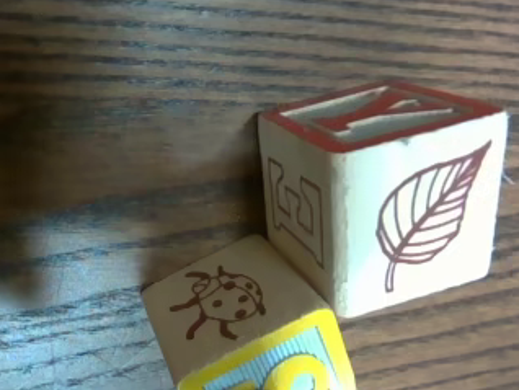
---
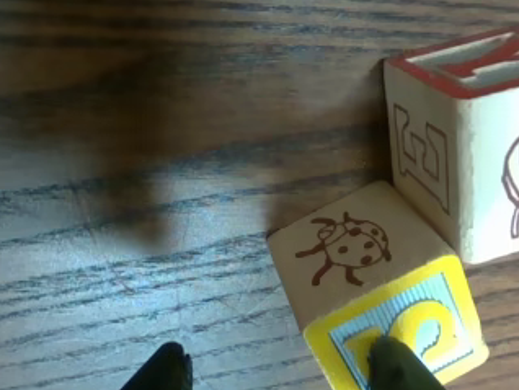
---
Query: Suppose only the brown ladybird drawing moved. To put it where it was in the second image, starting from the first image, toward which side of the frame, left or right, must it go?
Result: Right
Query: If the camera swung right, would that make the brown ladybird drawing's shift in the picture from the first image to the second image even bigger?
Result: No
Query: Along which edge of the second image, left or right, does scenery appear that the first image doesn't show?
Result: Left
